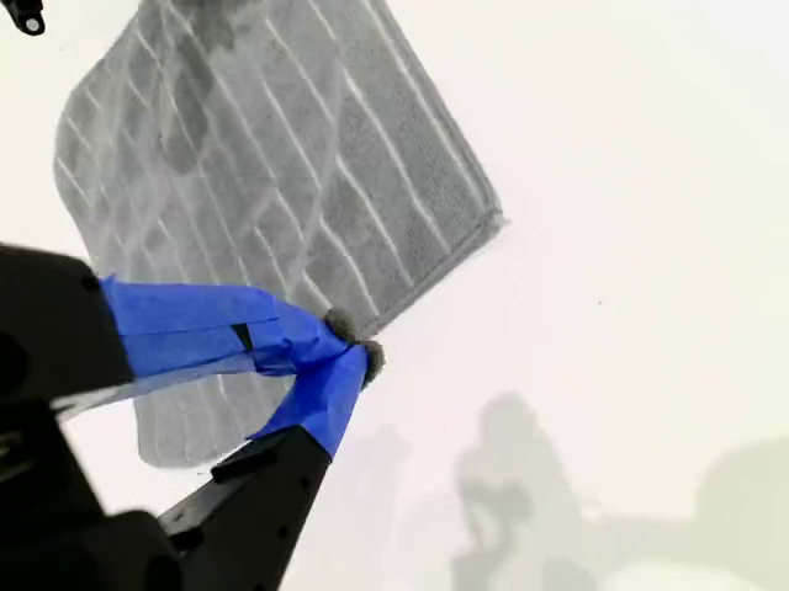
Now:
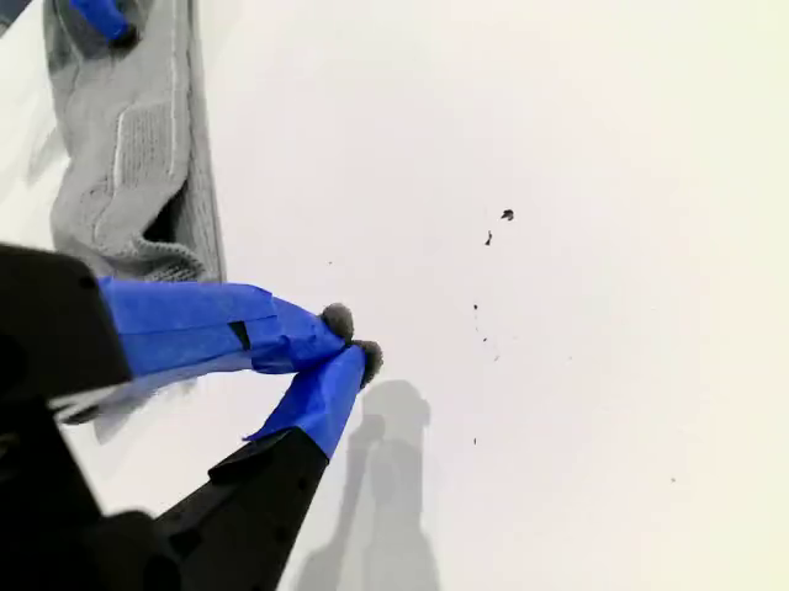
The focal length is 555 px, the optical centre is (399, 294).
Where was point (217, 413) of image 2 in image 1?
[513, 452]
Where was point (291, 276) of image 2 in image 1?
[567, 332]
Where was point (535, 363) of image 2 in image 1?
out of view
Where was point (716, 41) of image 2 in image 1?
out of view
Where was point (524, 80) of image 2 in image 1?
out of view
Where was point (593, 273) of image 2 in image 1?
out of view
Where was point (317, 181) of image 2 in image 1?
[576, 233]
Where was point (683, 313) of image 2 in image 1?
out of view
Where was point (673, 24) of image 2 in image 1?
out of view
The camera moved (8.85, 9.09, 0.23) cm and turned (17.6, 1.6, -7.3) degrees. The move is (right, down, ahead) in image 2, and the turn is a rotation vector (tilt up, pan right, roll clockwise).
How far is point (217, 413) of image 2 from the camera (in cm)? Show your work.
Same point in image 1: (513, 452)
Lens distortion: small
Without the rotation = (513, 452) rotated by (-17.6, -1.6, 7.3) degrees = (477, 675)
Disparity in y = 675 - 413 = 262 px
Pixels from centre = 675 - 294 = 381 px
Depth = (focal length × move down - pixels from centre × move ahead) / disparity = (555 × 9.09 - 381 × 0.23) / 262 = (5044.95 - 87.63) / 262 = 4957.32 / 262 = 18.9 cm
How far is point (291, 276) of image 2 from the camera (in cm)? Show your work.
Same point in image 1: (567, 332)
Lens distortion: small
Without the rotation = (567, 332) rotated by (-17.6, -1.6, 7.3) degrees = (545, 534)
Disparity in y = 534 - 276 = 258 px
Pixels from centre = 534 - 294 = 240 px
Depth = (focal length × move down - pixels from centre × move ahead) / disparity = (555 × 9.09 - 240 × 0.23) / 258 = (5044.95 - 55.2) / 258 = 4989.75 / 258 = 19.3 cm
